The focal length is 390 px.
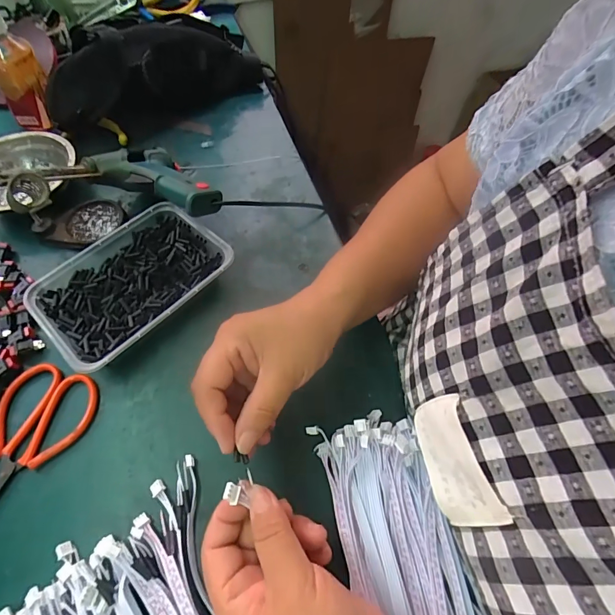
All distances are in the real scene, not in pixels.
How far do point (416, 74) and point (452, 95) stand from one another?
136 millimetres

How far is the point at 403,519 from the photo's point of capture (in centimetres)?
26.5

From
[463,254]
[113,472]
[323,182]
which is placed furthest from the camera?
[323,182]

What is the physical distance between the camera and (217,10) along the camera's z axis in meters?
0.576

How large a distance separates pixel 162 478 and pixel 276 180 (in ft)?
1.091

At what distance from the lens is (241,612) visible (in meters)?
0.203

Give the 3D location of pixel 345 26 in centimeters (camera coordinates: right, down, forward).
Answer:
(7.7, -59.4, 78.4)

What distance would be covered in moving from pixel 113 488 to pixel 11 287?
0.712 ft

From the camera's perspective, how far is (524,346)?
189 mm

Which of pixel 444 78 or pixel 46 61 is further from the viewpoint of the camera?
pixel 444 78

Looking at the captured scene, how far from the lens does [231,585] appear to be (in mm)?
214

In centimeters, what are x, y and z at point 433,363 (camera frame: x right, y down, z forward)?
(6.8, 3.0, 22.4)

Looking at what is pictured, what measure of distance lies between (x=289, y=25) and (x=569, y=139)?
0.718 m

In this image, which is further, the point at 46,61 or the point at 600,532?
the point at 46,61

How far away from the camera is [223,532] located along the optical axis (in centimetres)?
22.9

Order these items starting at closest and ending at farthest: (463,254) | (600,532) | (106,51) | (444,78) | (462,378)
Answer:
(600,532)
(462,378)
(463,254)
(106,51)
(444,78)

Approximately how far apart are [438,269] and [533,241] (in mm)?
63

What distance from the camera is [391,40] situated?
72.5cm

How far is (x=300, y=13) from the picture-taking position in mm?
695

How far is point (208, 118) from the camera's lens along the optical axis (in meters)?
0.497

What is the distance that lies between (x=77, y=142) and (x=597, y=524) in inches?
22.36

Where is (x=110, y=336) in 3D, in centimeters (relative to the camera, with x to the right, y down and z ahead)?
(-16.9, 2.4, 31.7)

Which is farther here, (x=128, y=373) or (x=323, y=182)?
(x=323, y=182)
